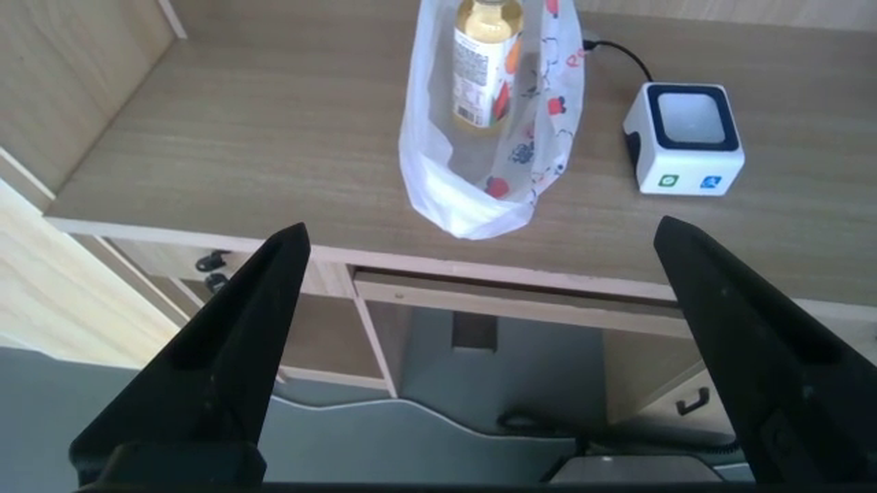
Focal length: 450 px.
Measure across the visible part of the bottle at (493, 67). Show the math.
Real size ≈ 6.8 cm
Endpoints: (454, 64), (517, 69)
Size in pixels = √((517 − 454)² + (69 − 64)²) = 63 px
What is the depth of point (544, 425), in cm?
105.9
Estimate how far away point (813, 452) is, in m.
0.076
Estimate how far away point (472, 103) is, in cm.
51.5
